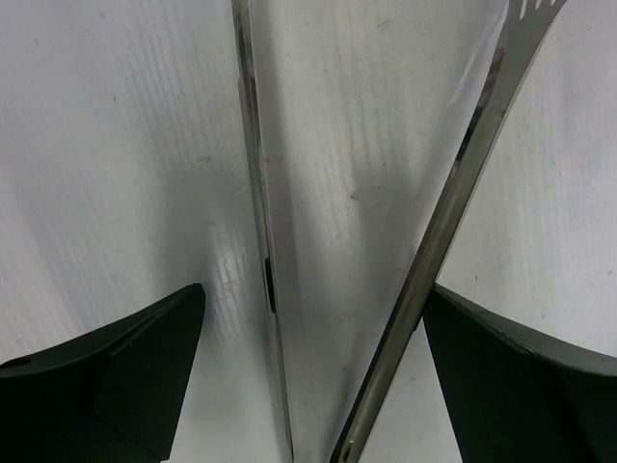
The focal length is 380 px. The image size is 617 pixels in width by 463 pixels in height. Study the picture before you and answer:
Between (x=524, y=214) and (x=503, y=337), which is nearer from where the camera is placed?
(x=503, y=337)

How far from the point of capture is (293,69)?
133 mm

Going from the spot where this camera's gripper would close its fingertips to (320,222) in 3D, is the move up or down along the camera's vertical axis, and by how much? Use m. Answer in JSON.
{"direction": "up", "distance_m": 0.024}

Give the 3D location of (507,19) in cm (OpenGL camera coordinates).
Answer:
(6.8, 7.8, -13.4)

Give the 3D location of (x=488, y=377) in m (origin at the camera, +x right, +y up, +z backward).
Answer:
(0.044, -0.035, -0.095)

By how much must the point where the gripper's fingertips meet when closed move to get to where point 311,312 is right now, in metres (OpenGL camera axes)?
(0.000, -0.013, -0.008)

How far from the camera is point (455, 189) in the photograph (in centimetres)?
14.8

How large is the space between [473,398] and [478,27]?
0.124 meters

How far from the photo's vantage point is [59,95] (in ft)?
0.426

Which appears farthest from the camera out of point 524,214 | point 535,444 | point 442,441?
point 442,441

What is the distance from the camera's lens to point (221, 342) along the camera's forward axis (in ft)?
0.519

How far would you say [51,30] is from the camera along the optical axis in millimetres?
125

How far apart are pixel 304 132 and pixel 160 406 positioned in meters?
0.100

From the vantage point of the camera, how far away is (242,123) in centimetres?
13.6

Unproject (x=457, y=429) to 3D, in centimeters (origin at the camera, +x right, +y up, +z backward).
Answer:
(4.4, -5.9, -11.6)

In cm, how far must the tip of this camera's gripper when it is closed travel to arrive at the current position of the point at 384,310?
3.4

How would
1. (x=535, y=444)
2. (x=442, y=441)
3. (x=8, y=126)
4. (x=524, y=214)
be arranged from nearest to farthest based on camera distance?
(x=535, y=444) → (x=8, y=126) → (x=524, y=214) → (x=442, y=441)

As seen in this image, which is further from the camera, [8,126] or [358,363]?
[358,363]

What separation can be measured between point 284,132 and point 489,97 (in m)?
0.077

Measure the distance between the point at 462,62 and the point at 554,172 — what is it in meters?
0.058

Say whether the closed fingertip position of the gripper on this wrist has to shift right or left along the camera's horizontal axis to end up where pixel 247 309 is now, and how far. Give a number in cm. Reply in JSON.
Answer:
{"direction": "left", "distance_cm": 2.7}

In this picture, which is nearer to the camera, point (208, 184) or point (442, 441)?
point (208, 184)

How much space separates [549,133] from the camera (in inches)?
5.74

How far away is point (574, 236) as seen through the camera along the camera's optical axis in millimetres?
158

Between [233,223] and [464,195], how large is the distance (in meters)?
0.090

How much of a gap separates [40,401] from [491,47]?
0.162 meters

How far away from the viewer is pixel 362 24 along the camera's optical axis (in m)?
0.131
